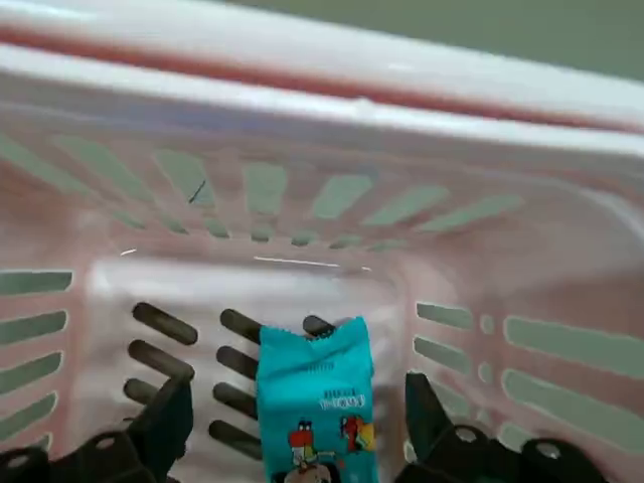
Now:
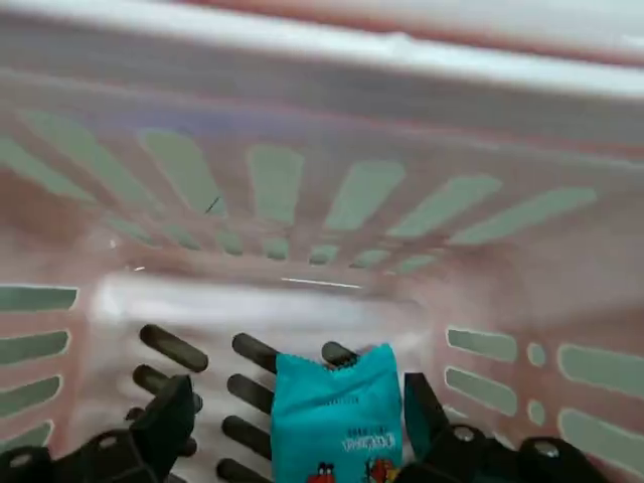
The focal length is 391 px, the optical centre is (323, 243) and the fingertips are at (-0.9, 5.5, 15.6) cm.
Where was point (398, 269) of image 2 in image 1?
[371, 250]
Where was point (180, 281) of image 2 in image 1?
[169, 260]
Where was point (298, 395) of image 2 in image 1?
[280, 362]
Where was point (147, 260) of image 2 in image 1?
[137, 242]
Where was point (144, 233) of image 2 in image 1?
[134, 220]
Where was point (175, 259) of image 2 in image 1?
[164, 241]
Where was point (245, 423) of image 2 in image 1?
[233, 388]
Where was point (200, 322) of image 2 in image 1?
[190, 299]
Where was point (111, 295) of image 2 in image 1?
[104, 276]
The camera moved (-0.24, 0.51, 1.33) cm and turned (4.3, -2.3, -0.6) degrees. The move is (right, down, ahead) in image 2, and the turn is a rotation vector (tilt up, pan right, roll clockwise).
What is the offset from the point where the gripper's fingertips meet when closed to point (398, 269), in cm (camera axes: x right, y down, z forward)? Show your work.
Same point in image 1: (371, 250)
Lens distortion: small
With the camera's turn undone = (371, 250) rotated by (-4.3, 2.3, 0.6) degrees = (387, 280)
Parallax in x = 387 - 398 = -11 px
Pixels from centre = 387 - 323 = 64 px
Depth = (focal length * move right - pixels from centre * move ahead) / parallax = (391 * (-0.24) - 64 * 1.33) / (-11) = (-93.84 - 85.12) / (-11) = -178.96 / (-11) = 16.3 cm
Right of the camera = (x - centre x) * depth / focal length = (398 - 323) * 16.3 / 391 = 3.1 cm
Down from the camera = (y - centre y) * depth / focal length = (269 - 243) * 16.3 / 391 = 1.1 cm
Offset = (right, down, depth) - fingertips = (3.1, 1.1, 16.3) - (-0.9, 5.5, 15.6) = (4.0, -4.4, 0.7) cm
Between the fingers? no
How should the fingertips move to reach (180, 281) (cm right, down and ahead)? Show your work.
Same point in image 1: (169, 260)
Lens distortion: small
With the camera's turn undone = (169, 260) rotated by (-4.3, 2.3, 0.6) degrees = (186, 288)
Parallax in y = 288 - 281 = 7 px, too small to triangulate
Estimated depth ~ 17.8 cm
Right of the camera = (x - centre x) * depth / focal length = (180 - 323) * 17.8 / 391 = -6.5 cm
Down from the camera = (y - centre y) * depth / focal length = (281 - 243) * 17.8 / 391 = 1.7 cm
Offset = (right, down, depth) - fingertips = (-6.5, 1.7, 17.8) - (-0.9, 5.5, 15.6) = (-5.6, -3.8, 2.2) cm
Between the fingers? no
